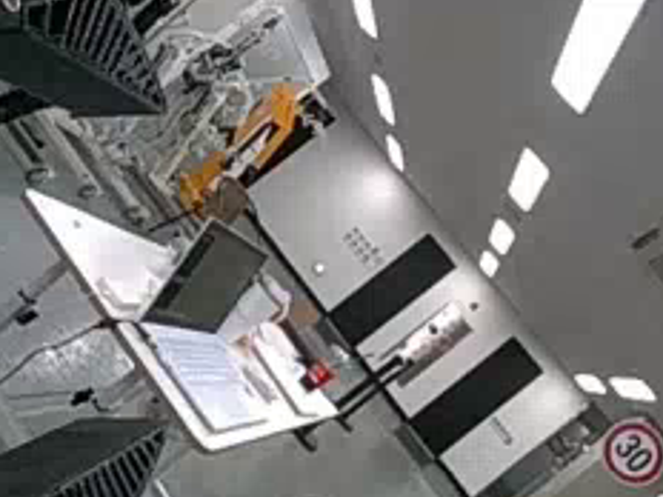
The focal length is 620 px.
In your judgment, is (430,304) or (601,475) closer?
(601,475)

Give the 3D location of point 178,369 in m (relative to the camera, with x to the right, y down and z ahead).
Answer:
(-0.270, 0.219, 1.132)

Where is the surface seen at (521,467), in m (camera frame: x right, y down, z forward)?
(2.848, 3.275, 8.977)

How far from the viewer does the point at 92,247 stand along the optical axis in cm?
125.7

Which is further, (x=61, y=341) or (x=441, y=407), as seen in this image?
(x=441, y=407)

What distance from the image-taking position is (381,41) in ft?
20.125

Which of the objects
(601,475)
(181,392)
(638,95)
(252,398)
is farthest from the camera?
(601,475)

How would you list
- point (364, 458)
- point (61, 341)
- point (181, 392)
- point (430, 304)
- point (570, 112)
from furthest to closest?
point (430, 304) → point (364, 458) → point (570, 112) → point (61, 341) → point (181, 392)

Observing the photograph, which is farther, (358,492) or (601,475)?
(601,475)

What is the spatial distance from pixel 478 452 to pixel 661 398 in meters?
3.605

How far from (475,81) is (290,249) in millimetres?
4476

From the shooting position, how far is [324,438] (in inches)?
209.52

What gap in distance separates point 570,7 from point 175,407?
9.626ft

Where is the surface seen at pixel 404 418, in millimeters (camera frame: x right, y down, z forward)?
(1091, 2517, 9053)

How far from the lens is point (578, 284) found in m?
5.865

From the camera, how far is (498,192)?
6184 millimetres

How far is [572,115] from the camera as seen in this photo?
3829mm

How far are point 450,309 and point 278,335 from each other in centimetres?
720.2

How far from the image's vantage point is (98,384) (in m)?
2.577

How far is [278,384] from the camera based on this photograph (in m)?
1.678

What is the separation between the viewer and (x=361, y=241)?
873.8 centimetres

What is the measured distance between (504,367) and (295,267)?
343.1cm

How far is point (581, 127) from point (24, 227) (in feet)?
10.455
